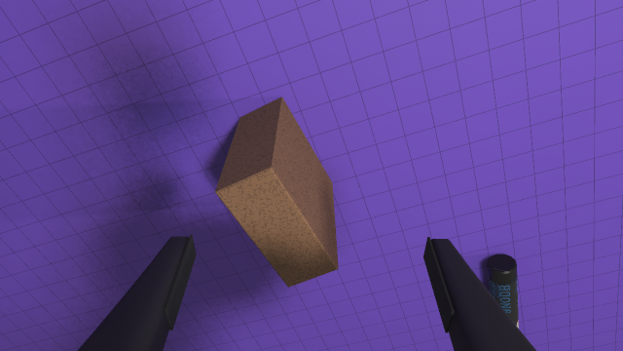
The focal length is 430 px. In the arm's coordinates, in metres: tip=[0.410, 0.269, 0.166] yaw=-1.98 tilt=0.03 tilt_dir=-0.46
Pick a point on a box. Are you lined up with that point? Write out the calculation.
Box: pixel (280, 194)
Spot straight below the gripper: (311, 89)
Error right in the image ≈ -0.013 m
Error up in the image ≈ -0.017 m
Image right, in the arm's axes = (cos(yaw), sin(yaw)) = (cos(-1.98), sin(-1.98)) = (-0.398, -0.917)
Image up, in the arm's axes = (-sin(yaw), cos(yaw)) = (0.917, -0.398)
Move = error right × image right + error up × image up = -0.013 × (-0.398, -0.917) + (-0.017) × (0.917, -0.398) = (-0.010, 0.019) m
Target = tip + move = (0.410, 0.269) + (-0.010, 0.019) = (0.400, 0.288) m
Length of the move = √((-0.010)² + 0.019²) = 0.021 m
Lined up (within 0.02 m)? 0.021 ≥ 0.02, so no
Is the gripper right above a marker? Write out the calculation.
Marker: pixel (504, 284)
Spot straight below the gripper: (311, 89)
Error right in the image ≈ 0.135 m
Error up in the image ≈ -0.133 m
Image right, in the arm's axes = (cos(yaw), sin(yaw)) = (cos(-1.98), sin(-1.98)) = (-0.398, -0.917)
Image up, in the arm's axes = (-sin(yaw), cos(yaw)) = (0.917, -0.398)
Move = error right × image right + error up × image up = 0.135 × (-0.398, -0.917) + (-0.133) × (0.917, -0.398) = (-0.176, -0.071) m
Target = tip + move = (0.410, 0.269) + (-0.176, -0.071) = (0.234, 0.198) m
Length of the move = √((-0.176)² + (-0.071)²) = 0.190 m
Lined up (within 0.02 m)? 0.190 ≥ 0.02, so no
